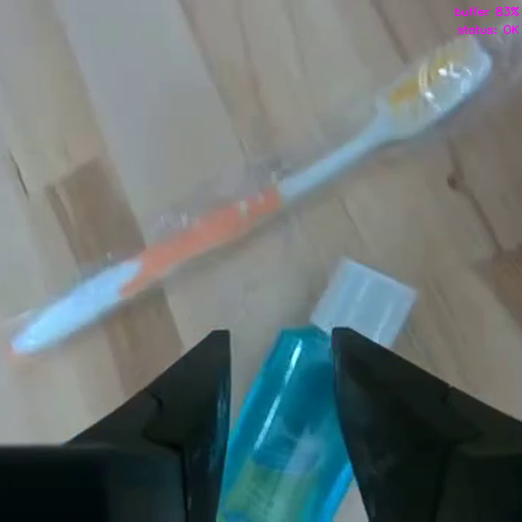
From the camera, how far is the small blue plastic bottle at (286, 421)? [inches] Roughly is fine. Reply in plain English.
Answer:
About 5 inches.
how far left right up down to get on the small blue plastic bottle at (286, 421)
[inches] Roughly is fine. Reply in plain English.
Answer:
Jog 0 inches right and 1 inch down.
